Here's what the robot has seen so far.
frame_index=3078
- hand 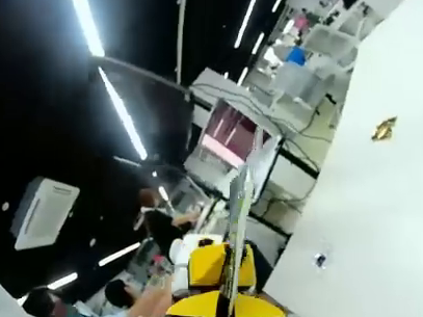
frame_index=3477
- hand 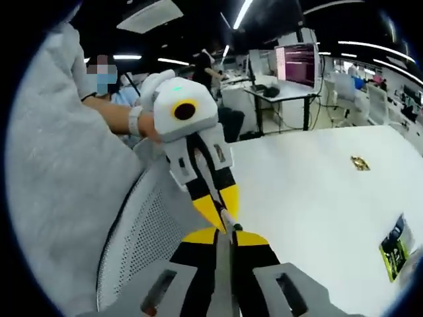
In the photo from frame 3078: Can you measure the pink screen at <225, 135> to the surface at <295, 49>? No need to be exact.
It comes to 2.4 m.
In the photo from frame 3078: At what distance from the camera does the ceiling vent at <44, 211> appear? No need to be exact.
About 1.9 m.
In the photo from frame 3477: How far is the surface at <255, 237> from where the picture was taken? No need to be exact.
Roughly 0.1 m from the viewpoint.
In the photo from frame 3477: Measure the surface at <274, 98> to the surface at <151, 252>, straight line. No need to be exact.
~0.6 m
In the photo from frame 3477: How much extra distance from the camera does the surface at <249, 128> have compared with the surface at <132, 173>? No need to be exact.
Approximately 1.6 m.
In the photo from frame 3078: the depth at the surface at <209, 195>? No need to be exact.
Looks like 1.5 m.
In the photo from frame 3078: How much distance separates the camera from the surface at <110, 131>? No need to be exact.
Around 3.0 m.
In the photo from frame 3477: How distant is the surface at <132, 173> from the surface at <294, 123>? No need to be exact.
Close to 2.1 m.
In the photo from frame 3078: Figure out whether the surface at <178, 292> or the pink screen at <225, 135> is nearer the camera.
That's the surface at <178, 292>.
